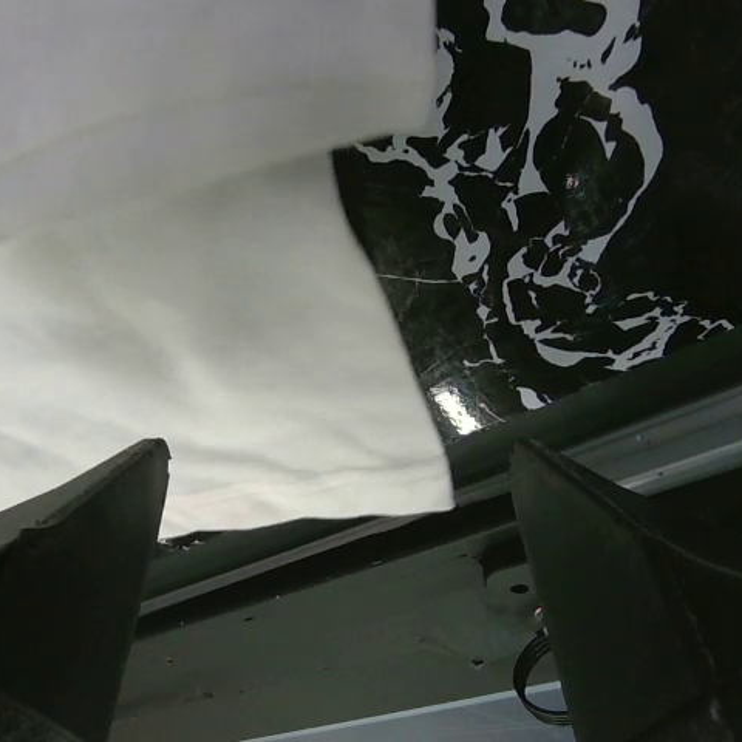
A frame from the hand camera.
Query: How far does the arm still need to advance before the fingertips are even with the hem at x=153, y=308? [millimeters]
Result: 34 millimeters in the pointing direction.
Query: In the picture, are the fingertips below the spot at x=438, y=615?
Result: No.
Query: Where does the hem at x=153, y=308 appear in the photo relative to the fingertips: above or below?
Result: In the photo, the hem at x=153, y=308 is above the fingertips.
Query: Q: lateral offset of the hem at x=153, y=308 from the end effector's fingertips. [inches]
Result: 1.9 inches to the left to line up with the hem at x=153, y=308.
